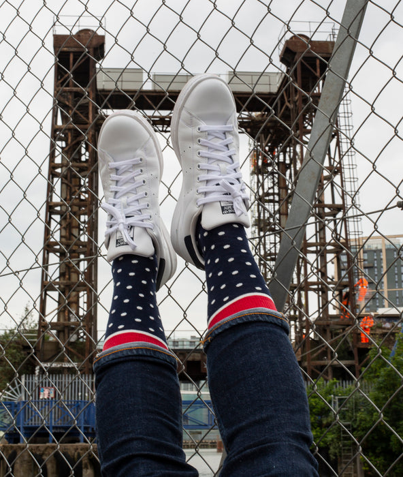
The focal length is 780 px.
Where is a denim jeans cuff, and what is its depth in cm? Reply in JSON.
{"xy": [247, 319], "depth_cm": 104.2}
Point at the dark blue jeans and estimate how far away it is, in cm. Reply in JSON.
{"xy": [235, 398], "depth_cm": 100.5}
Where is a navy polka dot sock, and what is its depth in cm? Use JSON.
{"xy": [231, 274], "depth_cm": 110.8}
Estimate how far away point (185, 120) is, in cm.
134.6
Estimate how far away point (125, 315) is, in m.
1.141
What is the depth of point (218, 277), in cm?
112.0
